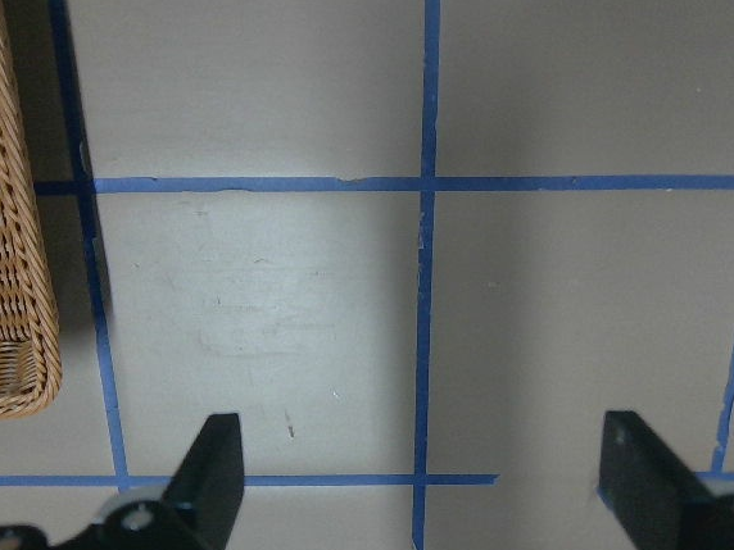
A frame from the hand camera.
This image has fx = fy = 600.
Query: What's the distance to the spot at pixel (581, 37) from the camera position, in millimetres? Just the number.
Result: 383
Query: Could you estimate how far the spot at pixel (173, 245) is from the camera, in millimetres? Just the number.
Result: 425
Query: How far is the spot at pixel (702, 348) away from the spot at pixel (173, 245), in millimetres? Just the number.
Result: 395
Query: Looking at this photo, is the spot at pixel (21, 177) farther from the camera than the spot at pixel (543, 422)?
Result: No.
